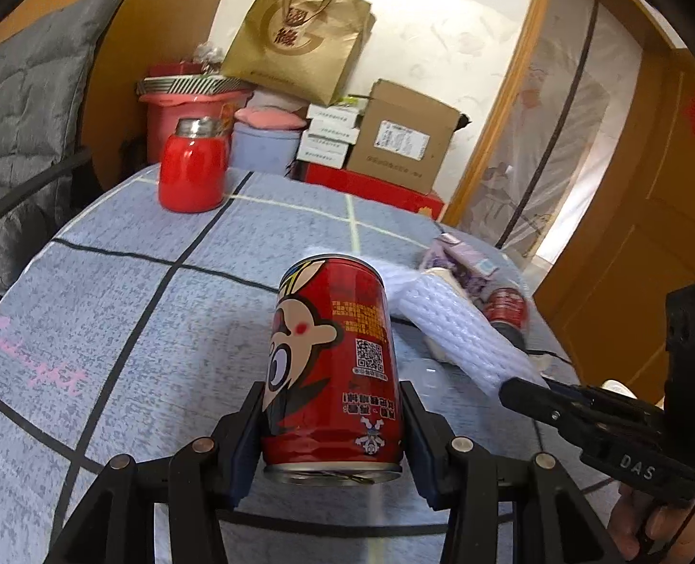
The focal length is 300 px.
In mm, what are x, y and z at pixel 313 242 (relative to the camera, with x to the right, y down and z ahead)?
(-34, -41, 303)

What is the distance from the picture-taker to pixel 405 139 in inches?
27.36

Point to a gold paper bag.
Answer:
(299,33)

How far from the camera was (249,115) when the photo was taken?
66.2cm

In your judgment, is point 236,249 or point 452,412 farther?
point 236,249

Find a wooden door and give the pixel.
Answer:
[648,243]

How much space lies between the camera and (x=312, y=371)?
87 millimetres

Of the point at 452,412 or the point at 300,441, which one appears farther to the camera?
the point at 452,412

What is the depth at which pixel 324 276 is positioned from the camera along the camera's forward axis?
0.376 ft

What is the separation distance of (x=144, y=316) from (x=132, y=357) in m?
0.035

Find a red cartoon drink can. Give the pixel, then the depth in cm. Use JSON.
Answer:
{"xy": [332, 359], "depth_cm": 9.0}

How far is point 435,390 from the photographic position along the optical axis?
195 millimetres

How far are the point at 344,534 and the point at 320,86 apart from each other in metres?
0.767

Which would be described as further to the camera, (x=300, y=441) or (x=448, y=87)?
(x=448, y=87)

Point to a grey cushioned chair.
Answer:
[16, 134]

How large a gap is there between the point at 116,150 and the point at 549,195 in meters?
1.664

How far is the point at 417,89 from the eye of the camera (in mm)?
754

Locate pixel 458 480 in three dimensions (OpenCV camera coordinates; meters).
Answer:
(0.031, 0.052, 0.062)

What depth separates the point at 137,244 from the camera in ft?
0.709

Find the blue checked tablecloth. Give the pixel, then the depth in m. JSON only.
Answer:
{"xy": [145, 321], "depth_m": 0.161}

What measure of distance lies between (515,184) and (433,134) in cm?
72.1

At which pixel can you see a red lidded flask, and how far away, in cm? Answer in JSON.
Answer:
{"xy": [191, 166], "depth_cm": 26.2}

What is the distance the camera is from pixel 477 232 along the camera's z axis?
1.318 meters
